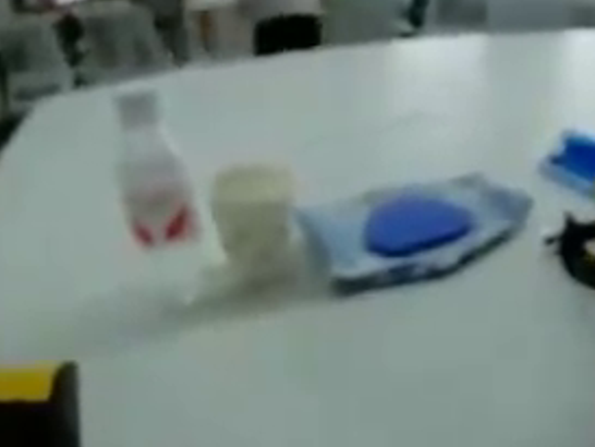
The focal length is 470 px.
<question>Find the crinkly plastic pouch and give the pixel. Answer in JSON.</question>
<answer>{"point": [417, 232]}</answer>
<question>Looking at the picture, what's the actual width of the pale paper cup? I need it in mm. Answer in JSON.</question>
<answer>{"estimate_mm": 59}</answer>
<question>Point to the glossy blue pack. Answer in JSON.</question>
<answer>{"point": [583, 162]}</answer>
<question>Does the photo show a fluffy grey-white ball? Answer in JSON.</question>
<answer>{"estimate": false}</answer>
